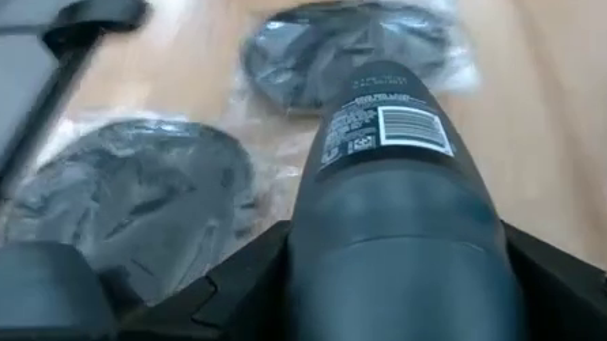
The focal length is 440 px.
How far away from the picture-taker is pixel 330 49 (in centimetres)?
19.0

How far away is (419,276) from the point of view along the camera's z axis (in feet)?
0.21

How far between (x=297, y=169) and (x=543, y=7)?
0.480 feet

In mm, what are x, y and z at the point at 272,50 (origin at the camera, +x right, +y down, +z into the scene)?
(-13, -54, 201)

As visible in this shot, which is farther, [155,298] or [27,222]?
[27,222]

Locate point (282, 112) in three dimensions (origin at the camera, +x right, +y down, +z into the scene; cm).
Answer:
(-0.9, -2.5, 19.2)

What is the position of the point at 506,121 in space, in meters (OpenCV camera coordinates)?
(0.080, -0.019, 0.167)

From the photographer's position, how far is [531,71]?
180 mm

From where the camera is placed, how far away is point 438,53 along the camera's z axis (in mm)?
180

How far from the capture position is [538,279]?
75 mm

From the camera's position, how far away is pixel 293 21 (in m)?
0.21

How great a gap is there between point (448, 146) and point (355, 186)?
0.085 ft

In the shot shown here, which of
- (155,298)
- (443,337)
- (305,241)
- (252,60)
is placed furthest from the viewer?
(252,60)

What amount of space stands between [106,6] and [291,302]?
0.24 m

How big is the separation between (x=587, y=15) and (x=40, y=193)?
25.0 cm

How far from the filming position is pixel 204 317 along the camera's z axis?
63 mm

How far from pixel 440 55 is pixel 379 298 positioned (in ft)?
0.47

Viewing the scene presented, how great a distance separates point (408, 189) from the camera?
0.08m

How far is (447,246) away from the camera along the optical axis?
68 millimetres

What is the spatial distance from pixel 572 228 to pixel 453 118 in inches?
2.38

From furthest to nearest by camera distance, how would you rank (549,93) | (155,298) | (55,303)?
(549,93)
(155,298)
(55,303)

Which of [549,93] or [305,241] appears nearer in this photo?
[305,241]

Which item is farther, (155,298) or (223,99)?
(223,99)
